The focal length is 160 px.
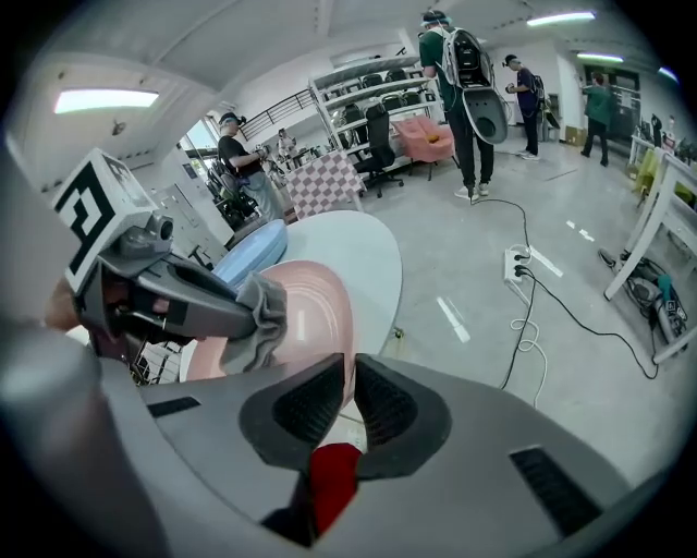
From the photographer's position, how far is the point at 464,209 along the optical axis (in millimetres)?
1224

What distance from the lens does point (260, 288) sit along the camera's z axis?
0.448 feet

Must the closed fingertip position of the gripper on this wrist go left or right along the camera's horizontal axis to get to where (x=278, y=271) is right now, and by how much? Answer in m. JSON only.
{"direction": "left", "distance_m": 0.106}

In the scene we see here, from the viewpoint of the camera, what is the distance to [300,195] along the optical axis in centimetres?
145.1

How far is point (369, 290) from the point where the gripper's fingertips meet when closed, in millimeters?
90

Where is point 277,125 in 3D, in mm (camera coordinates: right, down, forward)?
(-2655, -5354, 4499)

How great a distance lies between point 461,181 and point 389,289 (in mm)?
2136

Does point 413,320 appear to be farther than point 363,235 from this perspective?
Yes

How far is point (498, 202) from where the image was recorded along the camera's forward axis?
1111 mm

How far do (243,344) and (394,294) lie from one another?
0.491 ft

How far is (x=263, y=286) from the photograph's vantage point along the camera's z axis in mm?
139

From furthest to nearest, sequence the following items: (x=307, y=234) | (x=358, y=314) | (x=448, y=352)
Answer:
(x=448, y=352) → (x=307, y=234) → (x=358, y=314)

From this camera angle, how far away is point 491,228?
38.54 inches

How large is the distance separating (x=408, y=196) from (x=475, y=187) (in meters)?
0.70

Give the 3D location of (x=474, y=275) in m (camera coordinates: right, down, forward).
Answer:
(0.716, 0.006, 0.833)

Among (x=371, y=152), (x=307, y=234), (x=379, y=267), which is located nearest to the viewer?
(x=379, y=267)

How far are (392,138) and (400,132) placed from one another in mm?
143

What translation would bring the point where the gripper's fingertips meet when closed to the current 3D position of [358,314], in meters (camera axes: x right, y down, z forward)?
(0.015, -0.011, 0.063)

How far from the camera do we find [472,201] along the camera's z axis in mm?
1252

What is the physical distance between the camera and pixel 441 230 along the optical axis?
117.3 centimetres

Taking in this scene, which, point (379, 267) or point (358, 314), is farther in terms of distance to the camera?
point (379, 267)

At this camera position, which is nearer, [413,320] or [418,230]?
[413,320]

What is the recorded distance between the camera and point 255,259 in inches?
10.27

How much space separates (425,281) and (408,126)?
228.5 centimetres

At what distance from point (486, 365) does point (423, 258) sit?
0.73 m

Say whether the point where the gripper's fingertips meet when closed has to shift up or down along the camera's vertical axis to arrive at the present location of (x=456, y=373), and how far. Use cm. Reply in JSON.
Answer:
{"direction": "down", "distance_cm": 37.2}

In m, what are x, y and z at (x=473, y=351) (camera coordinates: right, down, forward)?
(0.545, 0.345, 0.601)
